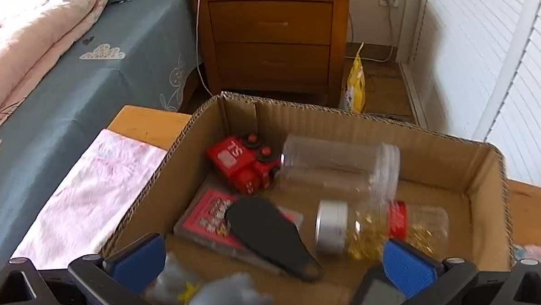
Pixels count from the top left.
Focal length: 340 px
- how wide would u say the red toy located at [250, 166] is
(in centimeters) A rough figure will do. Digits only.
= 4
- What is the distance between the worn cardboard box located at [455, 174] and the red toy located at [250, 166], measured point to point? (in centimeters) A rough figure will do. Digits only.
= 18
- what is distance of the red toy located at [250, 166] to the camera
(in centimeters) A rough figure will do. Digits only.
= 28
